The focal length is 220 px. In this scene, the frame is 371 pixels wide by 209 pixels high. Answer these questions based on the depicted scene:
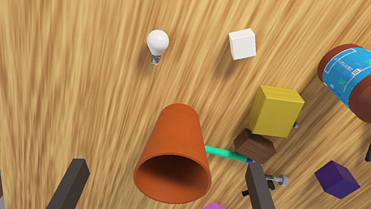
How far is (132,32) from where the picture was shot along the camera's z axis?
271 mm

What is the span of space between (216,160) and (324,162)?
0.18 meters

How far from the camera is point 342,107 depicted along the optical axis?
1.039ft

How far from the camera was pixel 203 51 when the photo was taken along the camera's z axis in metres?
0.28

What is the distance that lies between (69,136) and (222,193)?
0.30 meters

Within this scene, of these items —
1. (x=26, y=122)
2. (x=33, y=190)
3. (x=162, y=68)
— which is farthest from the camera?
(x=33, y=190)

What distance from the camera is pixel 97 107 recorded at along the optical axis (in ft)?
1.10

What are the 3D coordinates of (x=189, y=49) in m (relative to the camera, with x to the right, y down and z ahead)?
(0.005, -0.069, 0.280)

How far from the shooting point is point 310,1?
0.802 feet

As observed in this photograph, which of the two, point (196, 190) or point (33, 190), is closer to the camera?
point (196, 190)

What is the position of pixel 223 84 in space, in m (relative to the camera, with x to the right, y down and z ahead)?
(0.052, -0.027, 0.305)

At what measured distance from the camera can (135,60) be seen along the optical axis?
0.29 m

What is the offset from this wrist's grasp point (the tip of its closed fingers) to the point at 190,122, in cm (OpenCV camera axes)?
(1.7, -1.2, 16.2)

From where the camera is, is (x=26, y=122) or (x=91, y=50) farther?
(x=26, y=122)

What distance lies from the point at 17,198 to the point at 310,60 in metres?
0.61

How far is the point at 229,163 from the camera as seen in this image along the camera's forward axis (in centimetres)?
38.7

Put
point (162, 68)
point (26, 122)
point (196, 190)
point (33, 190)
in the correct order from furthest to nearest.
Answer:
point (33, 190)
point (26, 122)
point (162, 68)
point (196, 190)

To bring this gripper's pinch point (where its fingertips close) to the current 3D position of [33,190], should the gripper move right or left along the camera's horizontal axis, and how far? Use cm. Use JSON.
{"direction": "left", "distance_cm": 30.1}

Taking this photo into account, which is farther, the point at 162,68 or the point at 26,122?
the point at 26,122

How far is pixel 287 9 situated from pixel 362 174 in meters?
0.33

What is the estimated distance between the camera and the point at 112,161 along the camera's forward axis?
39.8 cm

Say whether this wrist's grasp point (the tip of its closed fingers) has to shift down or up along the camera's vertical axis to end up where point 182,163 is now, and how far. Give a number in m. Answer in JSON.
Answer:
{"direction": "down", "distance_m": 0.047}

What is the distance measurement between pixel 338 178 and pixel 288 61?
0.21m

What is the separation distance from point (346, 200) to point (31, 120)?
58.3 cm

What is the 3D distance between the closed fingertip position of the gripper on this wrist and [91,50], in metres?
0.22

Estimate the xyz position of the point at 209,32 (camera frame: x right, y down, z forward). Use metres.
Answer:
(0.029, -0.087, 0.267)

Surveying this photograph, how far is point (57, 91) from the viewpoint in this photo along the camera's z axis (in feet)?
1.06
